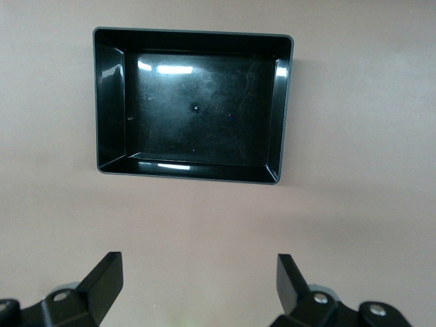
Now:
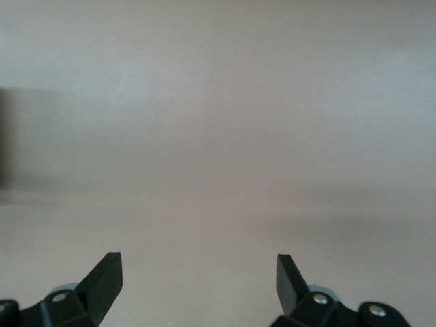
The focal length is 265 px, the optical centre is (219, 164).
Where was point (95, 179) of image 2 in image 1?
[86, 162]
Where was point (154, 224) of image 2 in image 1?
[143, 210]
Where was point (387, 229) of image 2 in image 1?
[368, 231]
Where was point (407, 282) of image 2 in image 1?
[382, 282]
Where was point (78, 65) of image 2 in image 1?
[75, 47]
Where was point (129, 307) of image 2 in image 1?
hidden
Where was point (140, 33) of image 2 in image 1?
[140, 20]
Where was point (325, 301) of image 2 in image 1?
on the gripper
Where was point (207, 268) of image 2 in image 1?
[192, 256]
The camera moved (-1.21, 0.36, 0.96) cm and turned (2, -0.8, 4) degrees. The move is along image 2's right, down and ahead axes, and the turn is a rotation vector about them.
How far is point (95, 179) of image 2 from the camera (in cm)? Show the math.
Same point in image 1: (86, 162)
Lens distortion: small
Without the rotation = (86, 162) rotated by (-2, 0.8, -4) degrees = (91, 180)
Shift in x = 91 - 95 = -4 px, too small to triangulate
Estimated depth: about 55.5 cm
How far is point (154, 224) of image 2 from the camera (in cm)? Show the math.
Same point in image 1: (143, 210)
Lens distortion: small
Without the rotation = (143, 210) rotated by (-2, 0.8, -4) degrees = (150, 224)
Shift in x = 150 - 154 = -4 px, too small to triangulate
Estimated depth: about 56.4 cm
